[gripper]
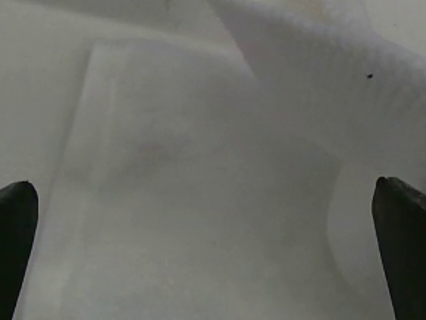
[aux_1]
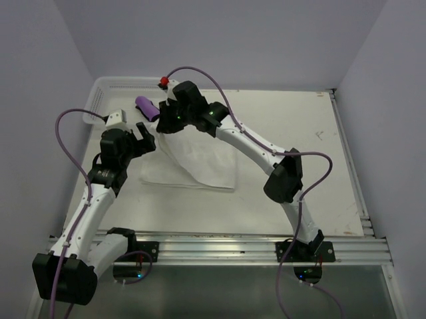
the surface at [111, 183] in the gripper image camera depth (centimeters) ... 33.3
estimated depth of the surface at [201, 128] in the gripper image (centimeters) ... 35.2
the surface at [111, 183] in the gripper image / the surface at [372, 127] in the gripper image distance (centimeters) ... 20.3
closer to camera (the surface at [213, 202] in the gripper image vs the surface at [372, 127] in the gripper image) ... surface at [372, 127] in the gripper image
